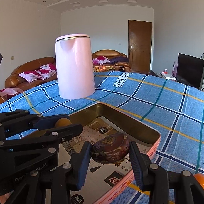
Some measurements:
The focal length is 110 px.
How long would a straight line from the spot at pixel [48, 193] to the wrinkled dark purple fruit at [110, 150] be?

Roughly 0.116 m.

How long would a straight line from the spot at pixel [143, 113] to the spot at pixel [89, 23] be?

Roughly 4.446 m.

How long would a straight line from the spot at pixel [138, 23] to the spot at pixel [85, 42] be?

Roughly 4.305 m.

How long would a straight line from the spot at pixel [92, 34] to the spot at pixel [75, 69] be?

Roughly 4.141 m.

